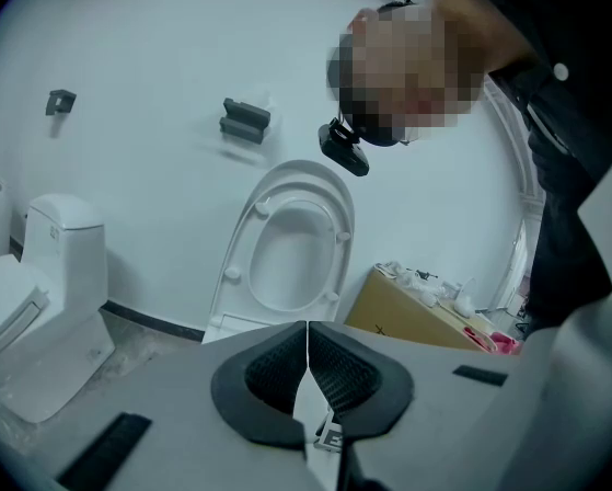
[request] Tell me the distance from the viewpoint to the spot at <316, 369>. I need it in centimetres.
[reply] The depth is 9.5 cm.
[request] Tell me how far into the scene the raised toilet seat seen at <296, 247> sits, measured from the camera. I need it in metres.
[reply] Its depth is about 0.532 m.
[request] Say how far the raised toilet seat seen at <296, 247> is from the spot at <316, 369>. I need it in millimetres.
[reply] 446 mm
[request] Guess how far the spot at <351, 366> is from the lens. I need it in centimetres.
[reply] Around 6.7 cm.
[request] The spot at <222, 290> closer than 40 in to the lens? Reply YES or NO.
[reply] YES
